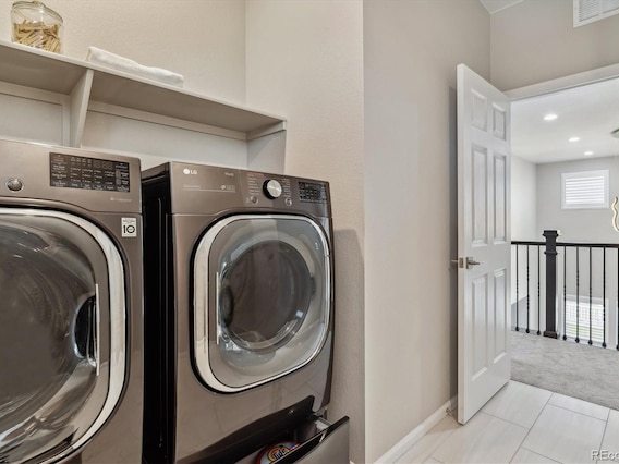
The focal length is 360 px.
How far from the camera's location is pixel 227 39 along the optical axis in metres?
2.10

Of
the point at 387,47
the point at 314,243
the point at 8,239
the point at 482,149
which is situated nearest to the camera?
the point at 8,239

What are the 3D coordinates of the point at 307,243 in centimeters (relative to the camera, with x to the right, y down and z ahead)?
(-1, 5, 142)

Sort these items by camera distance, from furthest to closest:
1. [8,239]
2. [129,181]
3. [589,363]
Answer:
[589,363]
[129,181]
[8,239]

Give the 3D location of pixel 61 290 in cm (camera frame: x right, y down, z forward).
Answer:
(-60, 14, 89)

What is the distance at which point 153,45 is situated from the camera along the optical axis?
179cm

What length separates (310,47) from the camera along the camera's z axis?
1.81 metres

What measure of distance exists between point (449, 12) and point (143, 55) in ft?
5.76

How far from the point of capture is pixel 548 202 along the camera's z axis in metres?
7.95

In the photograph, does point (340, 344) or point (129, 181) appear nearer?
point (129, 181)

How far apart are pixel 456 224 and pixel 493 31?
5.00 ft

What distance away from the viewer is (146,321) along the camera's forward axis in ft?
3.89

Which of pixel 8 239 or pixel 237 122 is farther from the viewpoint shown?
pixel 237 122

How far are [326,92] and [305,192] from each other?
602 mm

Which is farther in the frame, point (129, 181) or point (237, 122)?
point (237, 122)

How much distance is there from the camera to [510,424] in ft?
6.72

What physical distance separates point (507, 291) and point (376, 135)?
65.2 inches

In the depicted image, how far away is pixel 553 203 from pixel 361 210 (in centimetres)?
814

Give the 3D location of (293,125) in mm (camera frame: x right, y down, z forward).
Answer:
(-82, -559, 1901)

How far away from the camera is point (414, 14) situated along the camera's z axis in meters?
1.88

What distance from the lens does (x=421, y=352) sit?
1.95 metres

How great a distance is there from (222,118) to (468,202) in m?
1.42

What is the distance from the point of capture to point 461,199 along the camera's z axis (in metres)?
2.02
